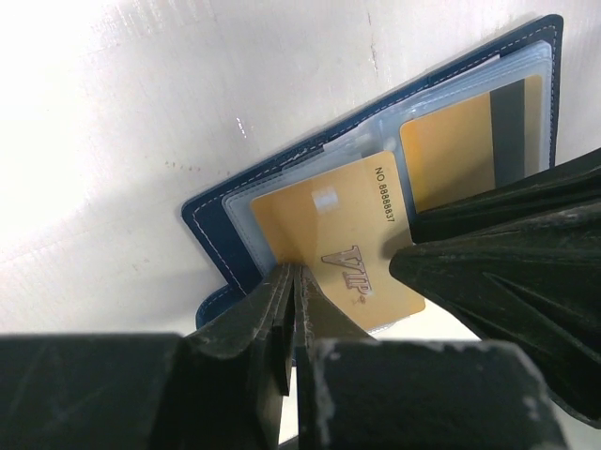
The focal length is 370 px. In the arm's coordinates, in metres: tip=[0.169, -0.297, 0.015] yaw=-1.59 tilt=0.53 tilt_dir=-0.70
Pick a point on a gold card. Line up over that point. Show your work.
Gold card: at (334, 222)
Where the gripper would land: (289, 261)
Offset right in the image ≈ 0.017 m
Offset up in the image ≈ 0.019 m
Image right, in the arm's axes = (cos(yaw), sin(yaw)) = (cos(-1.59), sin(-1.59)) = (-0.019, -1.000)
Image up, in the arm's axes = (-sin(yaw), cos(yaw)) = (1.000, -0.019)
Move = offset right × image right + offset up × image up = 0.017 × (-0.019, -1.000) + 0.019 × (1.000, -0.019) = (0.019, -0.017) m
Target = tip + move = (0.169, -0.297) + (0.019, -0.017) = (0.188, -0.314) m
Distance to move = √(0.019² + (-0.017)²) = 0.025 m
Lined up before moving (within 0.02 m)? 0.025 ≥ 0.02, so no
